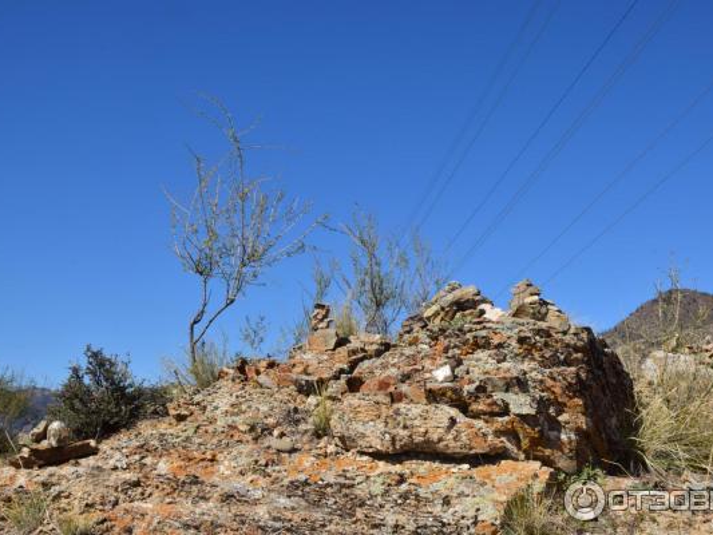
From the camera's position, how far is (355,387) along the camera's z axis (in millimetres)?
8344

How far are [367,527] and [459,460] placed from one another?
129 centimetres

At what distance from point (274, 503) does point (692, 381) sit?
5127mm

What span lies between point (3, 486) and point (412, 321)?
17.7 feet

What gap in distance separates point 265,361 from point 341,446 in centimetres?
227

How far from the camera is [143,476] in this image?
689cm

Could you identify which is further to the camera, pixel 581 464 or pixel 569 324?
pixel 569 324

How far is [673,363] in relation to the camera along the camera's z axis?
30.1ft

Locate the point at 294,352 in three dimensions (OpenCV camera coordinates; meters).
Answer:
(-0.78, 1.08, 9.73)

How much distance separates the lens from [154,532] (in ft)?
19.4

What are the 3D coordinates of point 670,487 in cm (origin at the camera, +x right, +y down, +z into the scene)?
(298, 209, 726)

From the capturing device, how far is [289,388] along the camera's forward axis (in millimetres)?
8748

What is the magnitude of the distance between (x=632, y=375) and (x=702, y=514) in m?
3.24

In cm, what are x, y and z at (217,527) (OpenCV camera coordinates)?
(-108, 202, 597)

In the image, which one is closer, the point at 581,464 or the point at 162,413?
the point at 581,464

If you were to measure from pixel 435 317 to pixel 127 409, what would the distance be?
13.2ft

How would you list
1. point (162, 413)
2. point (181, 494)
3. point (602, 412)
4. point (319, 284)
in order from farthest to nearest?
point (319, 284) > point (162, 413) > point (602, 412) > point (181, 494)

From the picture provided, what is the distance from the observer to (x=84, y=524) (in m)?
5.98

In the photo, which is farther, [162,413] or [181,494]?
[162,413]

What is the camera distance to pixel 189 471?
23.3 ft

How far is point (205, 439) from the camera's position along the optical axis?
7778mm

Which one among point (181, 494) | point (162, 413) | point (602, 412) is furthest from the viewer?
point (162, 413)

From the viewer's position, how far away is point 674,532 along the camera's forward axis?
6.41 metres
